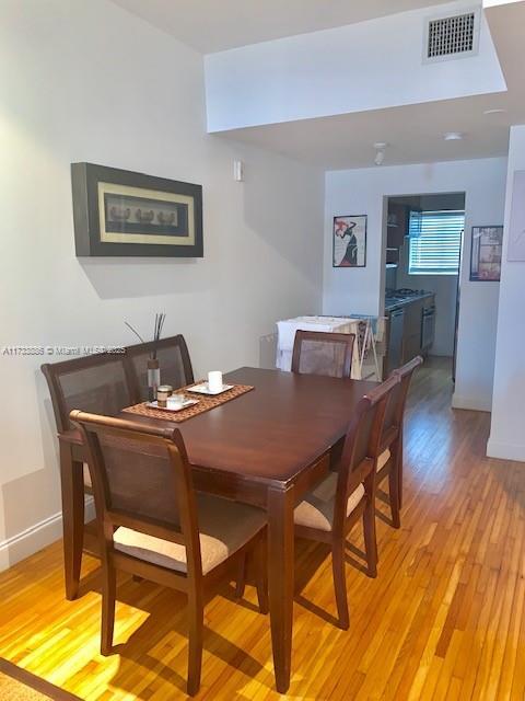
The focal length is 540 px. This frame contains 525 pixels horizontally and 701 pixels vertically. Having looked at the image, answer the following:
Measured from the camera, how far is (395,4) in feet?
8.88

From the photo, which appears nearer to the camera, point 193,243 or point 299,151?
point 193,243

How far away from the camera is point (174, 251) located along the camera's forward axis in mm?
3133

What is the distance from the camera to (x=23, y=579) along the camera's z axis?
2.38m

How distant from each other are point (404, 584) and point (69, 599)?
1.42 metres

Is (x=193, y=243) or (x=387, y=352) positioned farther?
(x=387, y=352)

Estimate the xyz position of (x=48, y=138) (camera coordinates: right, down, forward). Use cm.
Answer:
(-97, -96, 245)

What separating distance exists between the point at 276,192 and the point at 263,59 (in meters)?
1.27

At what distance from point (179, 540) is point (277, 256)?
316 centimetres

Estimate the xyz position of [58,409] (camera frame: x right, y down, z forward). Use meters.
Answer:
(-0.87, 0.25, 2.31)

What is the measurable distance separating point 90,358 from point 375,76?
2111 millimetres

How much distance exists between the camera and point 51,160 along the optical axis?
2.47m

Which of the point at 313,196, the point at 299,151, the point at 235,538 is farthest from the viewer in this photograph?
the point at 313,196

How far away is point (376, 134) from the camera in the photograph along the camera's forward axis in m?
3.59

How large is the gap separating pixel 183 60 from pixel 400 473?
2691 millimetres

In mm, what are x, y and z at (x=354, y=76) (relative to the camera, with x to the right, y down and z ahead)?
(507, -1504, 2965)

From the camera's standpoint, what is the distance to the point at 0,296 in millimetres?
2305

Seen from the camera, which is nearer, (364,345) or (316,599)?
(316,599)

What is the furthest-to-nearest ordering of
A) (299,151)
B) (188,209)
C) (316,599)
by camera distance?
(299,151) > (188,209) > (316,599)

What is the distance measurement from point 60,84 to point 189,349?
5.41 feet

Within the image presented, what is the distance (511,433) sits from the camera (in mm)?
3760

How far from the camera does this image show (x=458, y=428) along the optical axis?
439cm

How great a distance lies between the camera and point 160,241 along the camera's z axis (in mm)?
3025
